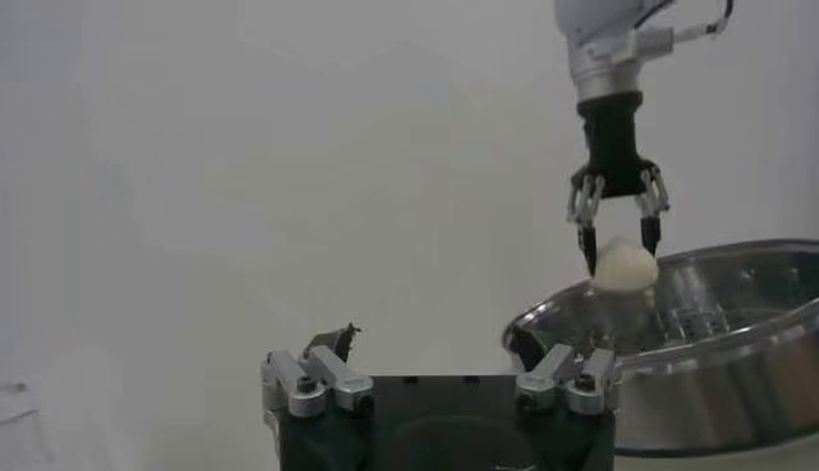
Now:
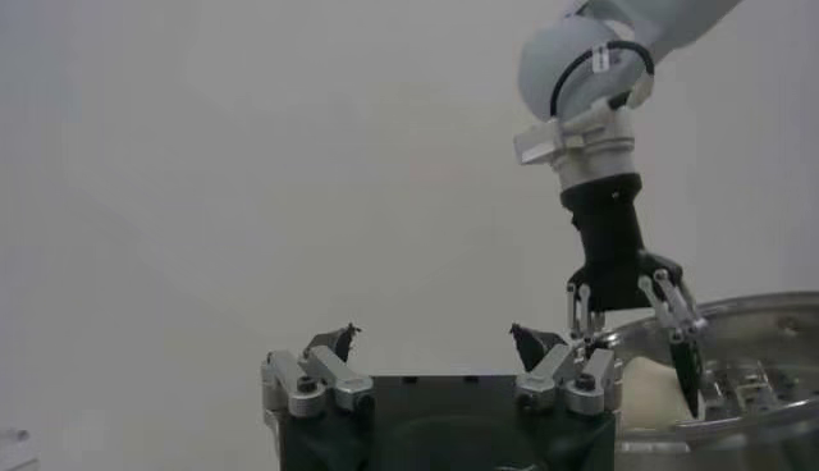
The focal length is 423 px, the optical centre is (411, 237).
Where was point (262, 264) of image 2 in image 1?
[250, 221]
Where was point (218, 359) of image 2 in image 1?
[209, 313]
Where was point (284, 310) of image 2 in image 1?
[273, 266]
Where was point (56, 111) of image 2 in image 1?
[29, 64]
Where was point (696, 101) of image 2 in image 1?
[677, 60]
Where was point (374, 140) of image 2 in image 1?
[359, 97]
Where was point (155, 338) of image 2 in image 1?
[146, 294]
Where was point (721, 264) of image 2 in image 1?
[693, 220]
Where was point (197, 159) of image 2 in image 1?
[180, 115]
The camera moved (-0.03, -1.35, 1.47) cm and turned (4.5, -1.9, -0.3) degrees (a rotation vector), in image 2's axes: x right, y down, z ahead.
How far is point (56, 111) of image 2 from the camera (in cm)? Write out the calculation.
Same point in image 1: (29, 64)
Lens distortion: small
Without the rotation = (29, 64) rotated by (-4.5, 1.9, 0.3) degrees = (65, 104)
Disparity in x = 65 - 56 = 9 px, too small to triangulate
Depth ≈ 53.0 cm
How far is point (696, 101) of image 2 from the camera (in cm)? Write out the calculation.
Same point in image 1: (677, 60)
Lens distortion: small
Without the rotation = (677, 60) rotated by (-4.5, 1.9, 0.3) degrees = (690, 96)
Disparity in x = 690 - 696 = -6 px, too small to triangulate
Depth ≈ 69.0 cm
